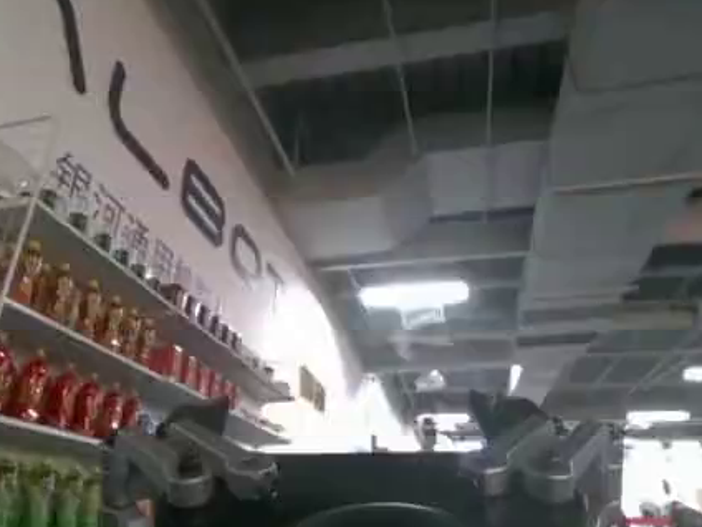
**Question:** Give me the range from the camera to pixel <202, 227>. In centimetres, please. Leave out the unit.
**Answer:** 364.6

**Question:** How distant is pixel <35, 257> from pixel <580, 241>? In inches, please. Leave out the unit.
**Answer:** 179.2

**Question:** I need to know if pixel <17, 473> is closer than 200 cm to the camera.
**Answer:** yep

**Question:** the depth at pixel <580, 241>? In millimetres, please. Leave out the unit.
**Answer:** 5056

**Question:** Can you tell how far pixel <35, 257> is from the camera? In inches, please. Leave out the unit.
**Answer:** 67.7

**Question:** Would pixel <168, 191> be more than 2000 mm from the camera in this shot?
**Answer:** yep

